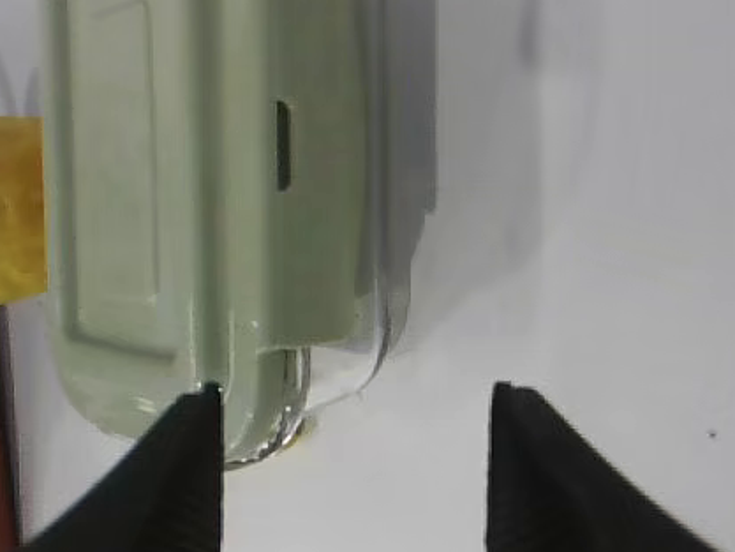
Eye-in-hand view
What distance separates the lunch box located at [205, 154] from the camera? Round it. 18 cm
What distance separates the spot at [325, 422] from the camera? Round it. 25 cm
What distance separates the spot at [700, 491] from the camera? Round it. 17 cm
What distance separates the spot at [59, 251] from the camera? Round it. 23 cm
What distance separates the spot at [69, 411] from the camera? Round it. 38 cm
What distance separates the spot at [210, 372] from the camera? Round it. 19 cm
